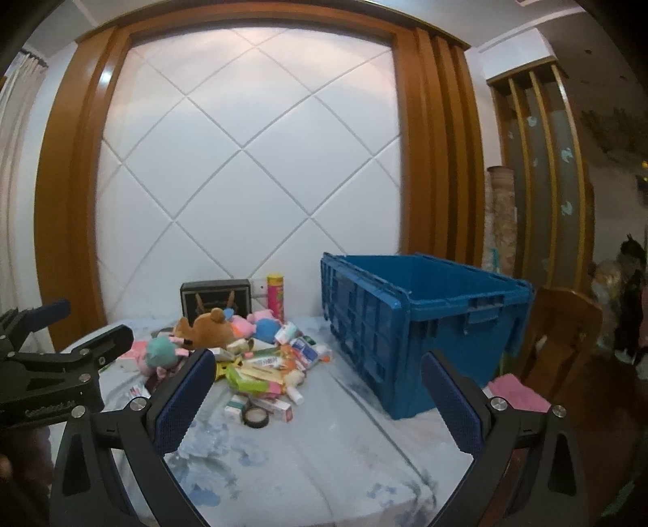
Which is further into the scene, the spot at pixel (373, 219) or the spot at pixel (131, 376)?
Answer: spot at pixel (373, 219)
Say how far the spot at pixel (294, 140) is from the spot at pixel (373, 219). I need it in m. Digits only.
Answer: 0.519
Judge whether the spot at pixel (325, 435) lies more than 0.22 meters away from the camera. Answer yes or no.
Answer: Yes.
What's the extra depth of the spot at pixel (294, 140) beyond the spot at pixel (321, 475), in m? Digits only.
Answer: 0.643
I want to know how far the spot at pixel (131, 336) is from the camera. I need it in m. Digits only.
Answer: 0.135
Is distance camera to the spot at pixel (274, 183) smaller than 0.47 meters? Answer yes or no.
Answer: No.
